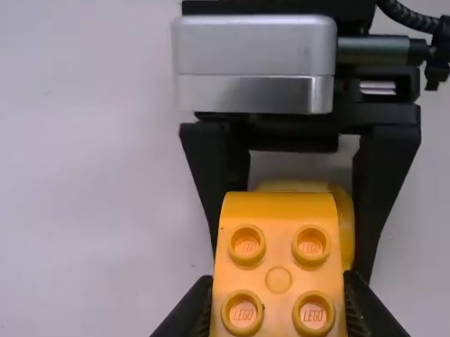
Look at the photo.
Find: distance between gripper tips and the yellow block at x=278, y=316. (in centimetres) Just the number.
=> 0.9
